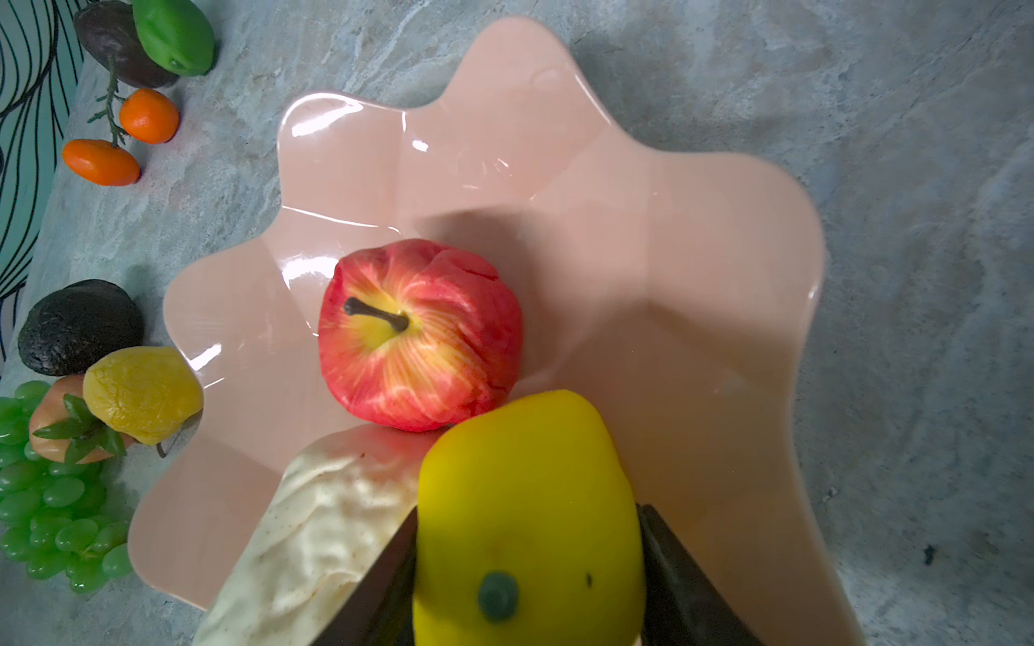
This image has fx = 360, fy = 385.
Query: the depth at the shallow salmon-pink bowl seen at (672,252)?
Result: roughly 10 centimeters
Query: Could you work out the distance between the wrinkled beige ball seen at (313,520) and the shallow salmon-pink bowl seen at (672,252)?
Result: roughly 13 centimeters
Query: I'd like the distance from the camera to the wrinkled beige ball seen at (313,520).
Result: roughly 11 centimeters
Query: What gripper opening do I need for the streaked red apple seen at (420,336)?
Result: roughly 7 centimeters
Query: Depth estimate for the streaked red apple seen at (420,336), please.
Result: roughly 11 centimeters
